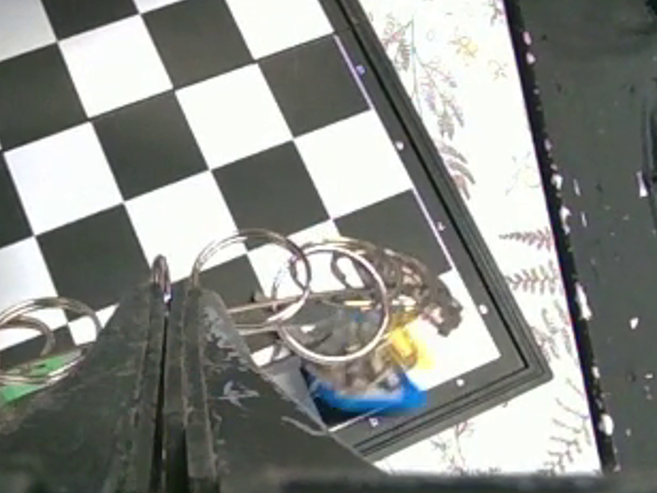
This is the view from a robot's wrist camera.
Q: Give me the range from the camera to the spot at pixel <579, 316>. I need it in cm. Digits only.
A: 38.8
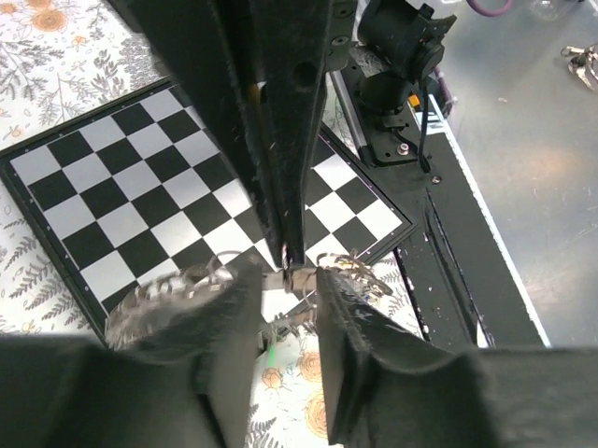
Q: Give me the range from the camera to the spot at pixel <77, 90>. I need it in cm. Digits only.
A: 46.5
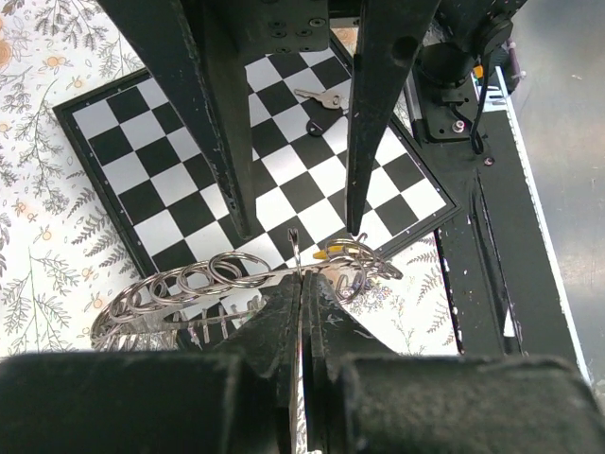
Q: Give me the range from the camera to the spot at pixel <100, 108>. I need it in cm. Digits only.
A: 43.2
